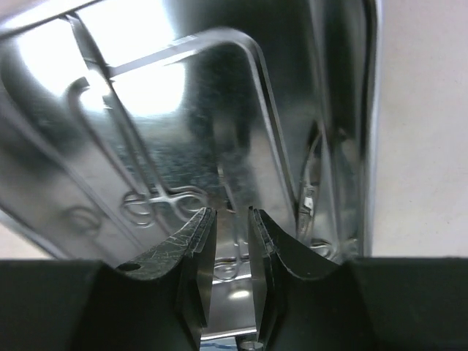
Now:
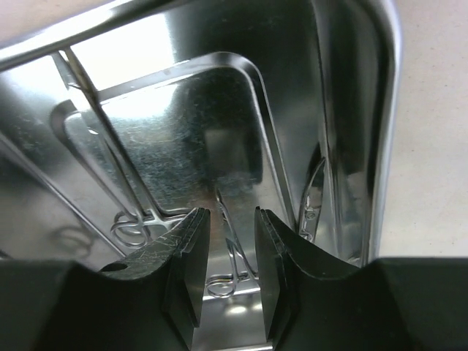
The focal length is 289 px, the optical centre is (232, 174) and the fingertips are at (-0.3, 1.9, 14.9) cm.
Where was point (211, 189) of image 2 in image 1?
[214, 165]
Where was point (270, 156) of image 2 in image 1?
[270, 131]
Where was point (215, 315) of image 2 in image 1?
[219, 298]
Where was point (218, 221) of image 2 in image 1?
[220, 198]
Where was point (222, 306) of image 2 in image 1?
[226, 289]
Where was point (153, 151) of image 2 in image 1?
[161, 126]
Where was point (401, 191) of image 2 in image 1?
[396, 167]
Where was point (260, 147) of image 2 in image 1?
[260, 122]
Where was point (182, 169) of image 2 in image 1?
[188, 144]
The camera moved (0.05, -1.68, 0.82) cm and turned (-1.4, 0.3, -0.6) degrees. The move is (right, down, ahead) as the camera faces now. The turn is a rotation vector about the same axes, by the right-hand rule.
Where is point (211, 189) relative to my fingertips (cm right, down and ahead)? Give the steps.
Match in image 1: (214, 165)
Lens distortion: small
Without the rotation = (214, 165) rotated by (1.4, -0.3, 0.6) degrees = (213, 158)
Disparity in y = 158 - 189 = -31 px
Pixels from centre = 158 - 174 = -16 px
Depth = (focal length · move down - pixels from centre · move ahead) / disparity = (289 · (-1.68) - (-16) · 0.82) / (-31) = (-485.52 - (-13.12)) / (-31) = -472.4 / (-31) = 15.2 cm
Right of the camera = (x - centre x) · depth / focal length = (211 - 232) · 15.2 / 289 = -1.1 cm
Down from the camera = (y - centre y) · depth / focal length = (189 - 174) · 15.2 / 289 = 0.8 cm
Offset = (right, down, depth) - fingertips = (-1.1, 0.8, 15.2) - (-0.3, 1.9, 14.9) = (-0.8, -1.1, 0.3) cm
Would closing now pinch that exact spot? maybe
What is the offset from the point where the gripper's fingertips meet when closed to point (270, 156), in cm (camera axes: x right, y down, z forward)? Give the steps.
Match in image 1: (270, 131)
Lens distortion: small
Without the rotation = (270, 131) rotated by (1.4, -0.3, 0.6) degrees = (269, 124)
Disparity in y = 124 - 156 = -32 px
Pixels from centre = 124 - 174 = -50 px
Depth = (focal length · move down - pixels from centre · move ahead) / disparity = (289 · (-1.68) - (-50) · 0.82) / (-32) = (-485.52 - (-41)) / (-32) = -444.52 / (-32) = 13.9 cm
Right of the camera = (x - centre x) · depth / focal length = (270 - 232) · 13.9 / 289 = 1.8 cm
Down from the camera = (y - centre y) · depth / focal length = (156 - 174) · 13.9 / 289 = -0.9 cm
Offset = (right, down, depth) - fingertips = (1.8, -0.9, 13.9) - (-0.3, 1.9, 14.9) = (2.1, -2.8, -1.0) cm
Would closing now pinch that exact spot? no
